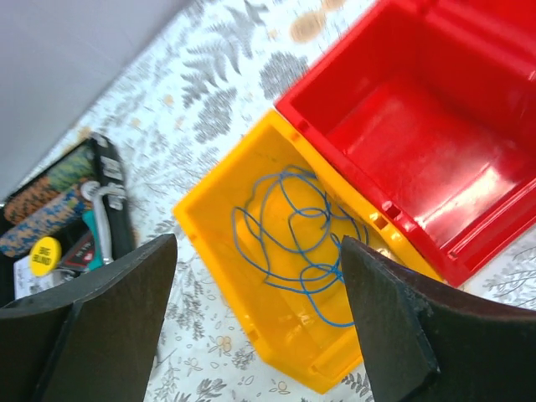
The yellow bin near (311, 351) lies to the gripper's right.
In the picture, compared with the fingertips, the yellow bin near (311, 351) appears lower.
